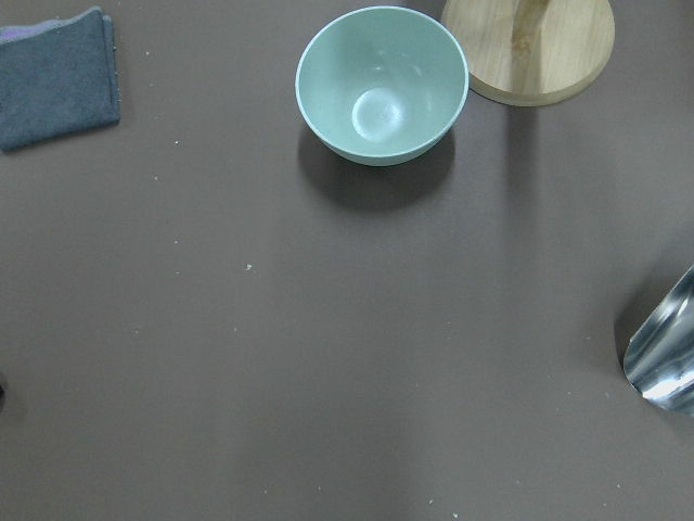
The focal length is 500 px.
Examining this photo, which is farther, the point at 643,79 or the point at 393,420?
the point at 643,79

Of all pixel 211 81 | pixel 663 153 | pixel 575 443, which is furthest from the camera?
pixel 211 81

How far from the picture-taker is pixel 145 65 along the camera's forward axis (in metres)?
0.478

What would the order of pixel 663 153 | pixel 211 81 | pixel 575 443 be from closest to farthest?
pixel 575 443 → pixel 663 153 → pixel 211 81

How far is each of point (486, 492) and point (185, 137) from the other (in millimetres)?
385

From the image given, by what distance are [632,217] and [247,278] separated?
31.7 centimetres

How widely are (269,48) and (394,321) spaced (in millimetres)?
280

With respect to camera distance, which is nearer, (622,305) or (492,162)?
(622,305)

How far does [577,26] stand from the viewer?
1.426 feet

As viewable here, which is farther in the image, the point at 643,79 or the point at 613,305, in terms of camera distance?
the point at 643,79

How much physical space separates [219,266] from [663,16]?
0.446m

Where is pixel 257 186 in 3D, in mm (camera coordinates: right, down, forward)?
(-79, -64, 438)

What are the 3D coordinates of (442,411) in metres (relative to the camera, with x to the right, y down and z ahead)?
(0.072, 0.116, 0.380)

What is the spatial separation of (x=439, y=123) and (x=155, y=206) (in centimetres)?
25.4

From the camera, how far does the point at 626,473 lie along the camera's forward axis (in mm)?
359

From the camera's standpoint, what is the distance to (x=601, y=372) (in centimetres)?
37.6

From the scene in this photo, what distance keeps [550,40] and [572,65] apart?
0.030 metres

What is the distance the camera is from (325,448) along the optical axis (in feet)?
1.251

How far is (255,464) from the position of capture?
0.383m

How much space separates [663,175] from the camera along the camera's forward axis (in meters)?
0.408

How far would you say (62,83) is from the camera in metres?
0.470

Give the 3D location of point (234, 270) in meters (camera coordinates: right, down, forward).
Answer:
(-0.096, 0.010, 0.422)

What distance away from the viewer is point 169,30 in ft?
1.593
